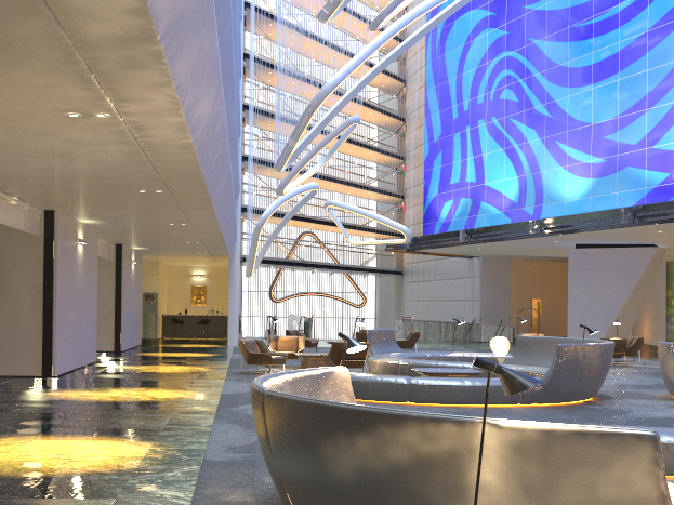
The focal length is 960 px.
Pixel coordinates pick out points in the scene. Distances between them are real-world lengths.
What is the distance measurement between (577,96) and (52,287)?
2284 centimetres

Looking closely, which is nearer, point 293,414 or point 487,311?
point 293,414

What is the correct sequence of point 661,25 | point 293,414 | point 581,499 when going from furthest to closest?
point 661,25
point 293,414
point 581,499

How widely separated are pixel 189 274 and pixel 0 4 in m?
41.2

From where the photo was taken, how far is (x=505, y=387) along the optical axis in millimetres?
4564

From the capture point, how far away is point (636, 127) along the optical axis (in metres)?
32.8

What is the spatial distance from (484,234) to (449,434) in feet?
111

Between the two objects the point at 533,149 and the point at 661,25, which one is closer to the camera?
the point at 661,25

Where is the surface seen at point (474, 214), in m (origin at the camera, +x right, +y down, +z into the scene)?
(5.88, -1.60, 42.03)

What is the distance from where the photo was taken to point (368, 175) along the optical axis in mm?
60906

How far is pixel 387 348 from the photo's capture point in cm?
2348

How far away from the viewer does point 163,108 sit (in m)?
9.45

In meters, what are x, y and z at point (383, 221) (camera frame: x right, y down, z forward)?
(2.04, -1.37, 42.93)

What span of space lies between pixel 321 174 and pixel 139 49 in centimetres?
4830

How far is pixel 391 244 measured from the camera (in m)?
45.9

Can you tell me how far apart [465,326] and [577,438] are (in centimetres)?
4891

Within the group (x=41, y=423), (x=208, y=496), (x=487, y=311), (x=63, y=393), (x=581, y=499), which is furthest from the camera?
(x=487, y=311)

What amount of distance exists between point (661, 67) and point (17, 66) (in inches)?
1088

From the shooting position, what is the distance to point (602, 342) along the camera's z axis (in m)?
17.6

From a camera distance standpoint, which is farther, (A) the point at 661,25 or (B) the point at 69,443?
(A) the point at 661,25

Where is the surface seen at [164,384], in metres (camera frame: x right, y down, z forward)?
(-3.28, 2.52, 18.03)

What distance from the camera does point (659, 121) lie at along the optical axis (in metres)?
31.8

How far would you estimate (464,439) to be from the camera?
15.4ft
